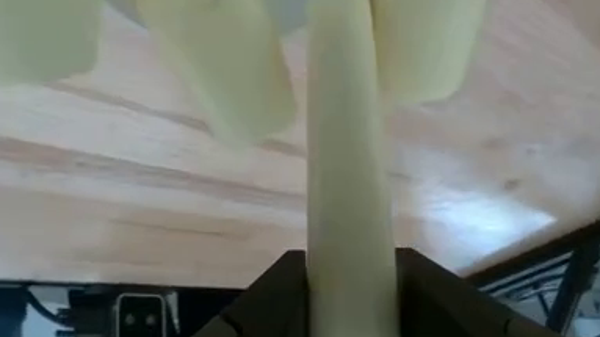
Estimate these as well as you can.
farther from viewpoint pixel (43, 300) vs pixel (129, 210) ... pixel (43, 300)
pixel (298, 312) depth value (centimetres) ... 8.1
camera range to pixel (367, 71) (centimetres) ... 9.5
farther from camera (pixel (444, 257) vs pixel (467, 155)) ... pixel (444, 257)
